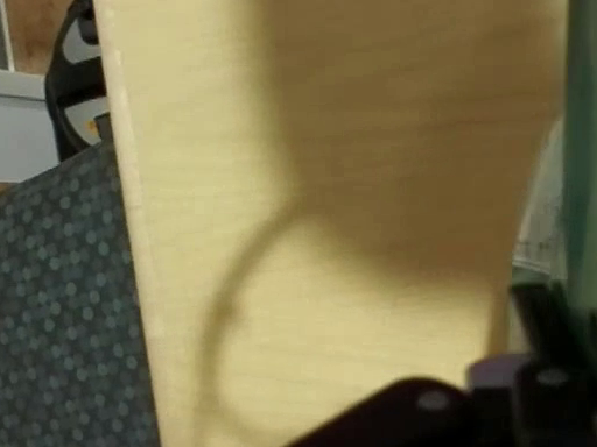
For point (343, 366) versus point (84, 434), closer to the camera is point (343, 366).
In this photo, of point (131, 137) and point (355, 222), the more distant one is point (131, 137).
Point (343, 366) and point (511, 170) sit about 5.6 inches from each other.
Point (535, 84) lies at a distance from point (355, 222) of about 4.8 inches.
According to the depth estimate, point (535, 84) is 16.5 inches from the camera.
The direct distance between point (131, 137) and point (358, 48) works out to 6.2 inches.
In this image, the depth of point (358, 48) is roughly 18.3 inches.
